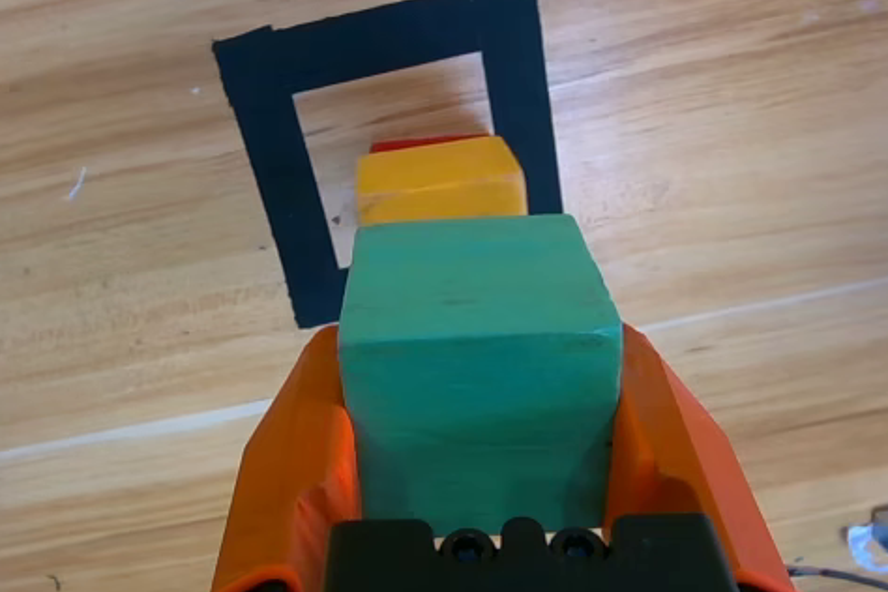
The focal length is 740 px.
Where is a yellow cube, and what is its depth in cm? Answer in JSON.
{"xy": [463, 178], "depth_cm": 17.6}
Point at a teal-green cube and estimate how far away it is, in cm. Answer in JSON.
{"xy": [480, 325], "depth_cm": 11.8}
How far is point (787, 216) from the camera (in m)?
0.263
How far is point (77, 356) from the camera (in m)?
0.274
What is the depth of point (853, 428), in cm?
30.5
